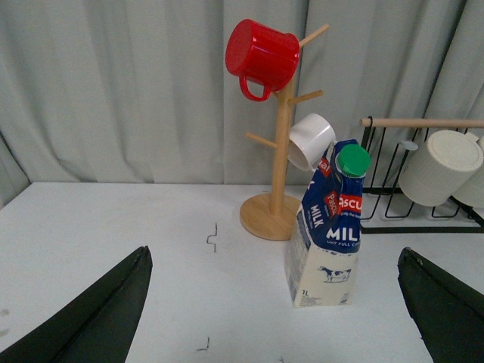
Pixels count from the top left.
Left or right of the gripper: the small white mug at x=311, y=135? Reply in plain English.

The answer is right.

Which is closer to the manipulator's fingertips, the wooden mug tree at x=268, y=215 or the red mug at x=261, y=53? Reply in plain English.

My pick is the red mug.

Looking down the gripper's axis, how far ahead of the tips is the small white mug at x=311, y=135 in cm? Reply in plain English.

35.1 cm more.

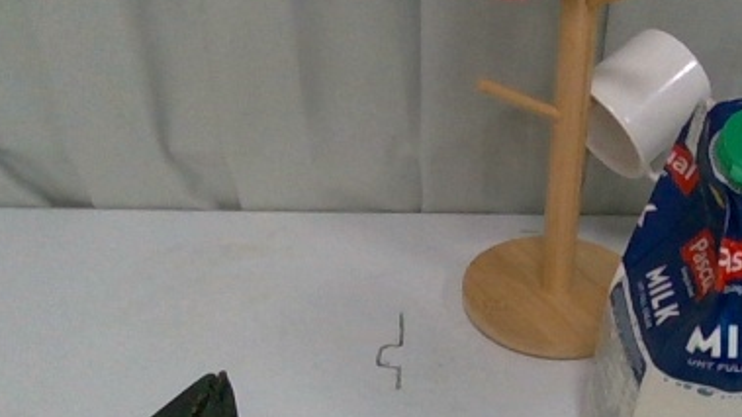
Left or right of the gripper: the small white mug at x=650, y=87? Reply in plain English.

The answer is right.

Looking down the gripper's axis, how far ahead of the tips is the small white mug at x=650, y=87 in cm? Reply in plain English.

35.1 cm more.

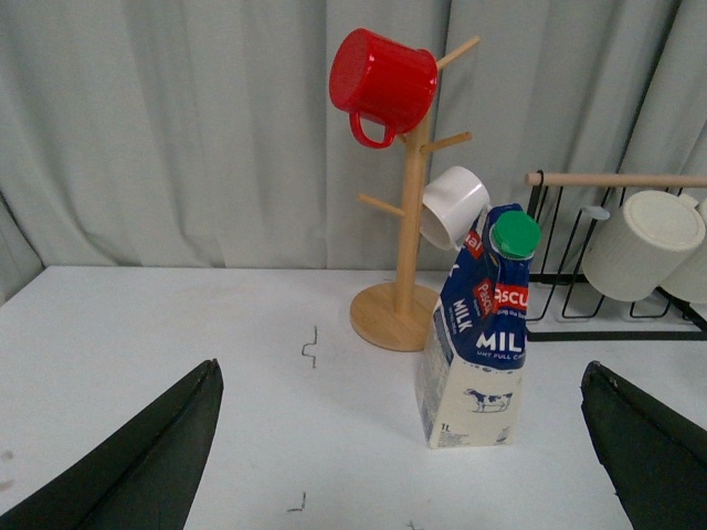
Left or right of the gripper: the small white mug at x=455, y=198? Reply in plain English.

The answer is right.

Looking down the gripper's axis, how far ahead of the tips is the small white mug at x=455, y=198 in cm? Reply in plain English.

35.2 cm more.

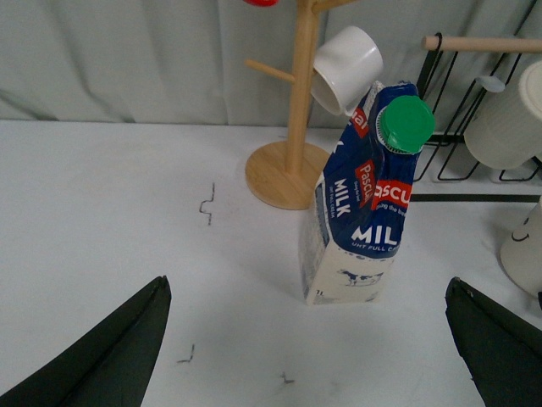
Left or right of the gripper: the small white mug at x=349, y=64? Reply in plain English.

The answer is right.

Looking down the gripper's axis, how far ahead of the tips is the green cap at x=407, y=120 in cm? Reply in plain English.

10.5 cm more.

